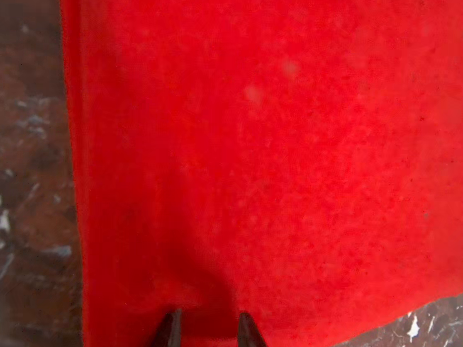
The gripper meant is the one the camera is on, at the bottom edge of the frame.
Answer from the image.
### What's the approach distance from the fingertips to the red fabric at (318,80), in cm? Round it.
About 4 cm.

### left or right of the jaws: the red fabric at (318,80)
I'm going with right.

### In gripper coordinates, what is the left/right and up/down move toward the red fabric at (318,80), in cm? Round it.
Move 4 cm to the right and 7 cm up.

